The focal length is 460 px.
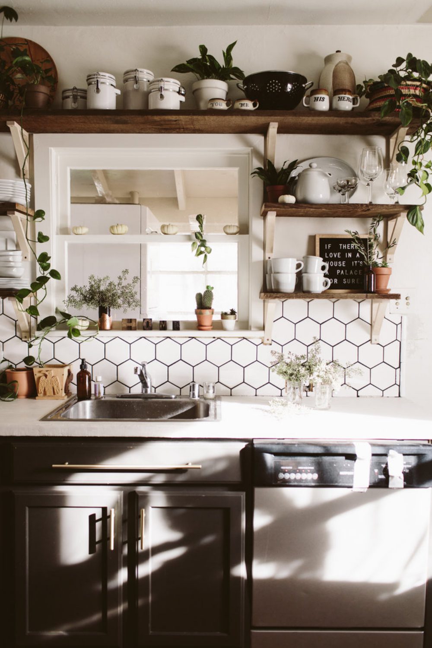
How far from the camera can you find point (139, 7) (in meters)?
2.16

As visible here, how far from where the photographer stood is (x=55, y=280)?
2367 millimetres

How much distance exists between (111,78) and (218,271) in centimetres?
103

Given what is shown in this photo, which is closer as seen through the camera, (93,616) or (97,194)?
(93,616)

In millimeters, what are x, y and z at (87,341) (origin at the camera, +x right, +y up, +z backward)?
(-659, -90, -2377)

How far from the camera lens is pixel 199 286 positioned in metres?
2.40

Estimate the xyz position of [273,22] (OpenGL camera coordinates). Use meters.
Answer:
(0.28, 1.48, -2.26)

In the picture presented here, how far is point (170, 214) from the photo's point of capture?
2.37m

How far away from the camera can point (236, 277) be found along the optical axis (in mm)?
2393

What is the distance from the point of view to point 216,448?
5.76 feet

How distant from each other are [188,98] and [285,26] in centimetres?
59

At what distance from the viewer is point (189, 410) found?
7.35 feet

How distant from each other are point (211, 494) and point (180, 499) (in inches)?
4.6

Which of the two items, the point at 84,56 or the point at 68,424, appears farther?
the point at 84,56

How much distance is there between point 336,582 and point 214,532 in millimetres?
495

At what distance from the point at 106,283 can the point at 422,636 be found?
80.2 inches

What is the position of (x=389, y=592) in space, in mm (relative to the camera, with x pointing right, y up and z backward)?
(653, -1012, -1741)

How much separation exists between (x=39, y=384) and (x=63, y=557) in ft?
2.61

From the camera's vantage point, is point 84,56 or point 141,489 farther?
point 84,56

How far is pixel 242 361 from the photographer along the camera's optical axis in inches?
93.1

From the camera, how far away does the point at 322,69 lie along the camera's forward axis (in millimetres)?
2301
